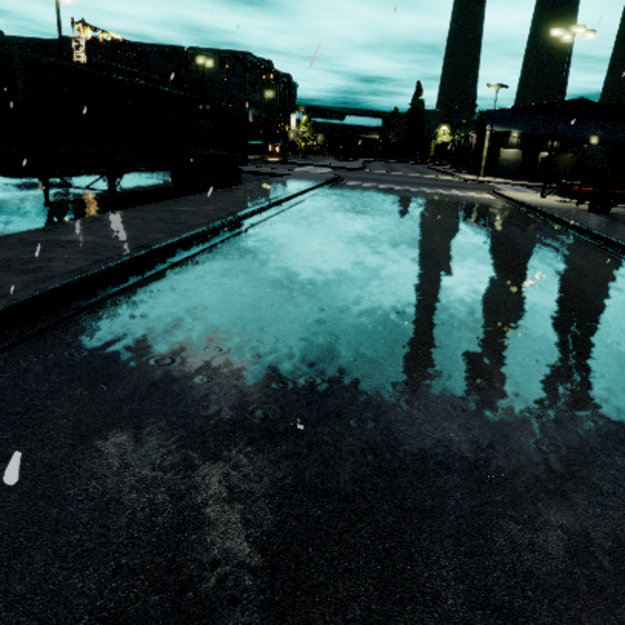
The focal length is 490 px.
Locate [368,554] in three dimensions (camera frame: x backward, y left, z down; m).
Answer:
(-3.04, -0.36, 1.49)

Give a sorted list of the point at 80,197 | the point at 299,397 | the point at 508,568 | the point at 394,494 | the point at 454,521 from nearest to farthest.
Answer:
the point at 508,568, the point at 454,521, the point at 394,494, the point at 299,397, the point at 80,197

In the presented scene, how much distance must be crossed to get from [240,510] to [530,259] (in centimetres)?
1115

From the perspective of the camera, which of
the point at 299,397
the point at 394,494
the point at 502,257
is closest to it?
the point at 394,494

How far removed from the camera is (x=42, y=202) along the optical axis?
1684cm

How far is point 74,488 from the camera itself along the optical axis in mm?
3555

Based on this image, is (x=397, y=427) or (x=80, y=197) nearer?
(x=397, y=427)

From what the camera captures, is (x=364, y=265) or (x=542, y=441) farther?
(x=364, y=265)

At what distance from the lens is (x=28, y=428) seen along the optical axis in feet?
13.8

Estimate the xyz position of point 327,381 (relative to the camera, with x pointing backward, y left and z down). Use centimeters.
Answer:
(-523, -18, 72)

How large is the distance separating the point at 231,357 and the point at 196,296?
7.74ft

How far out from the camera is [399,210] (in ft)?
67.6

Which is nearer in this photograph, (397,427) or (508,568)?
(508,568)

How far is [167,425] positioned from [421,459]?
2.15m

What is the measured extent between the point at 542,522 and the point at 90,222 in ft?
36.2

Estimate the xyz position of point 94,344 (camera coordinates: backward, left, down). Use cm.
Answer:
(-586, 243, 35)

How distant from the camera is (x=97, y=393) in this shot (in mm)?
4803

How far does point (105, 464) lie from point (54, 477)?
32 cm

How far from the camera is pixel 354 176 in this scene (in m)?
42.2

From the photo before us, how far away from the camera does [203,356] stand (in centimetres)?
568

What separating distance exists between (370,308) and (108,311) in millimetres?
3693

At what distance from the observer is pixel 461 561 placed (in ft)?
9.83

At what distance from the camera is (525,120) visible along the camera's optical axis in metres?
57.7
